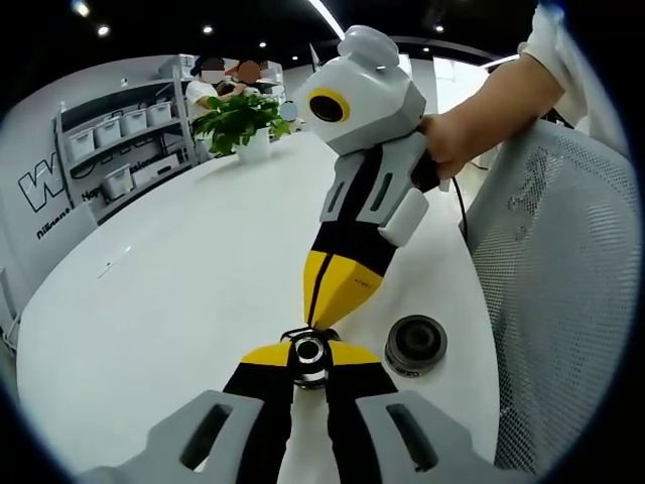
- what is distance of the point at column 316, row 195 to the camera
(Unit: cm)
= 37.6
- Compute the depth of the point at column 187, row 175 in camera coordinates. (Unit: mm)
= 870
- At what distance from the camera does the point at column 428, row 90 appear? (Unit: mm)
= 3530
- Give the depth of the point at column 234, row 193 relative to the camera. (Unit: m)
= 0.465
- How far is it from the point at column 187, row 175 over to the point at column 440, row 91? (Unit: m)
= 5.464
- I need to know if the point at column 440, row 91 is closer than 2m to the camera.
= no
